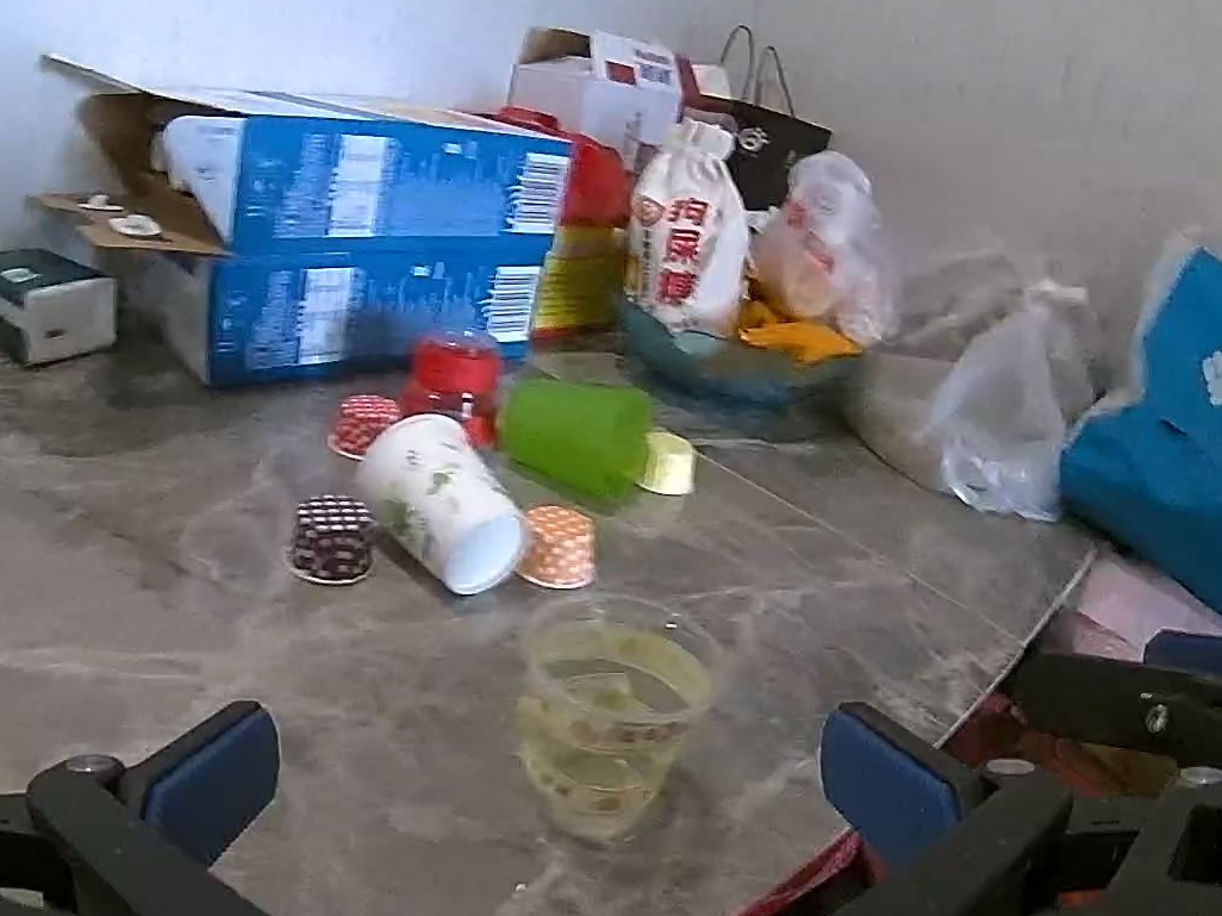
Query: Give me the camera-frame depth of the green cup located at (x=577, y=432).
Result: 55.8 cm
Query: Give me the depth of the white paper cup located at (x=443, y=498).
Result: 44.4 cm
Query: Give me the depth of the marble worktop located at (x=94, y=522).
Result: 45.1 cm
